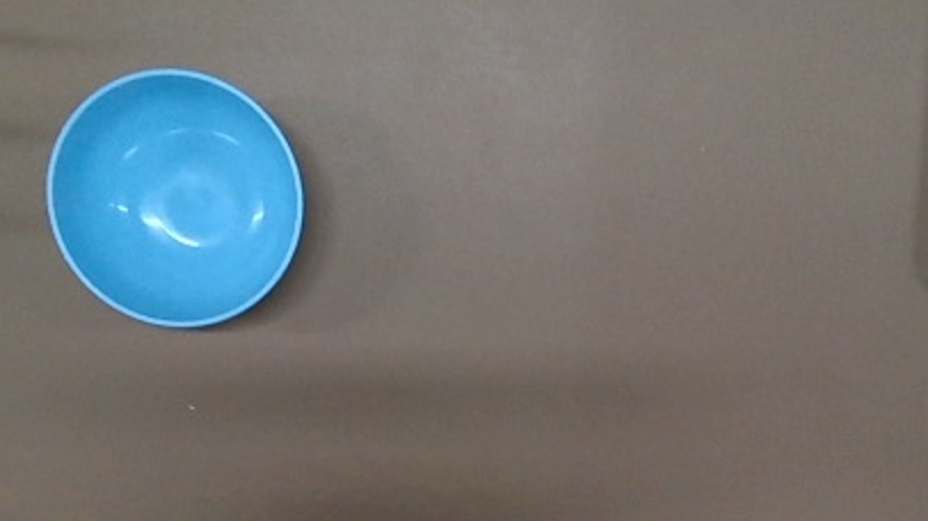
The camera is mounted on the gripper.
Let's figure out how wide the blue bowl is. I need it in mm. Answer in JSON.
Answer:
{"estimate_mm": 134}
